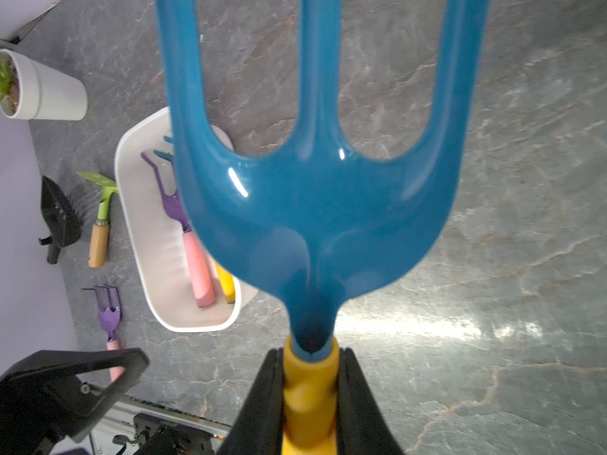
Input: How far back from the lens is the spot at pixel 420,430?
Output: 282 mm.
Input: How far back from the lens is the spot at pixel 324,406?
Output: 77 mm.
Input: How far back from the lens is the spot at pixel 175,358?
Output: 443 mm.
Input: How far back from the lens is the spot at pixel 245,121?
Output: 319 mm.
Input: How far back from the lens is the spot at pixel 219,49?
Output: 319 mm.
